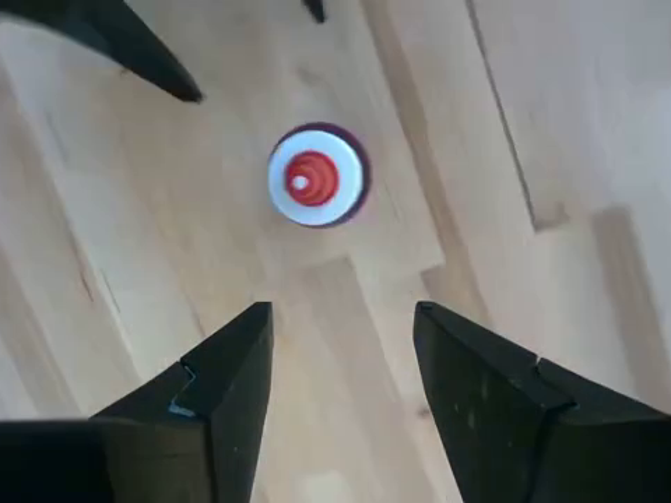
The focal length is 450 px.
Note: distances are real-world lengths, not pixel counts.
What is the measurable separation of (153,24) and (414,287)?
0.182 metres

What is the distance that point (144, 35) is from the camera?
0.503 feet

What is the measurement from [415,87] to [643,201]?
118mm

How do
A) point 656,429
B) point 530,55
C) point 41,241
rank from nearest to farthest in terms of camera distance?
point 656,429 → point 530,55 → point 41,241

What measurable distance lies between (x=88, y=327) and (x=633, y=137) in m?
0.291

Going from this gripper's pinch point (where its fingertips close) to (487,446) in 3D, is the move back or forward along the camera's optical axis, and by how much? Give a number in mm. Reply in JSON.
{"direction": "back", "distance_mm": 31}

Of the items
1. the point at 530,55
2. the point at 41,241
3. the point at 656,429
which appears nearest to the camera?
the point at 656,429

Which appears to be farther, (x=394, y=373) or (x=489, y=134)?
(x=394, y=373)

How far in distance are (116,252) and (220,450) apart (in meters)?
0.201

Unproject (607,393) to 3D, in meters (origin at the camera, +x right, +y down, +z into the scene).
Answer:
(0.040, 0.021, 0.068)

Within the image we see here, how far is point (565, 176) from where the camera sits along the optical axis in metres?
0.217

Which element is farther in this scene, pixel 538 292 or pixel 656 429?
pixel 538 292

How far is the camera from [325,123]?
217 millimetres

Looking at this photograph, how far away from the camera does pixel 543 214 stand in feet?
0.725

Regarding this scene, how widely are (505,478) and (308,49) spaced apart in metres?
0.195

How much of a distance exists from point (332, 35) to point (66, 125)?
0.142m

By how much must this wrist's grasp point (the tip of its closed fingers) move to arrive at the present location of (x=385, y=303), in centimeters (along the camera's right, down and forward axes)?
(2.1, 0.8, 12.4)

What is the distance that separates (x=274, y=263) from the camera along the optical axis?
9.15 inches

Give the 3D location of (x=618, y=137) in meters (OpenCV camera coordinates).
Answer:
(0.129, -0.052, 0.213)

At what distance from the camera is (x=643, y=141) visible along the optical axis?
0.213m

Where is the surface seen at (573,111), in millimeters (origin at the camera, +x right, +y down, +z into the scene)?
(108, -64, 212)

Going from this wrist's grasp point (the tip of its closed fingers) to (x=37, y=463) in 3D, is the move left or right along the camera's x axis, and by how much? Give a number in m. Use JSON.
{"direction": "left", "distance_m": 0.028}

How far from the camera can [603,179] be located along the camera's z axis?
217 mm

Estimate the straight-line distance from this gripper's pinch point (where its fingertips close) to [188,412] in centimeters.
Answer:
5.7

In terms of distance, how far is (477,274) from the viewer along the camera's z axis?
8.98 inches

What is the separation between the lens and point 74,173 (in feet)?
0.750
